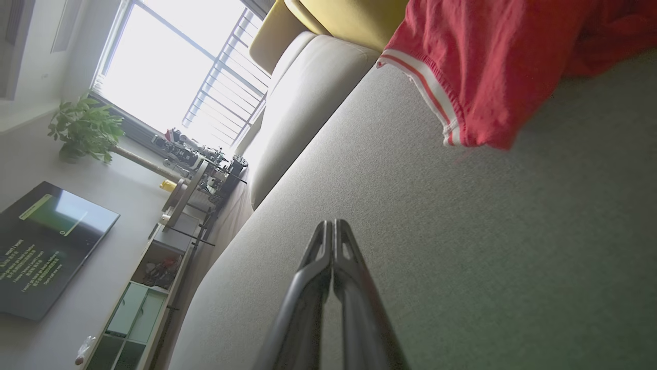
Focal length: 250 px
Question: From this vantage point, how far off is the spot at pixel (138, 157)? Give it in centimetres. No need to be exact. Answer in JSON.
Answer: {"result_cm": 314}

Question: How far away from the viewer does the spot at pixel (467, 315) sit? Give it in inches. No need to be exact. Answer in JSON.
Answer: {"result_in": 5}

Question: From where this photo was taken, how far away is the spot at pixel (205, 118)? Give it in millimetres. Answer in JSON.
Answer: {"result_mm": 3626}

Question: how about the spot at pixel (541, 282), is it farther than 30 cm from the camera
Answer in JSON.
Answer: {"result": false}

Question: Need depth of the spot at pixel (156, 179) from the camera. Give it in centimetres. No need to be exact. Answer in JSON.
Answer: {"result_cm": 325}

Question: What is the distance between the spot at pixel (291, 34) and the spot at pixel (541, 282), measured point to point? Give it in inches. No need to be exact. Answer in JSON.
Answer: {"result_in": 103}

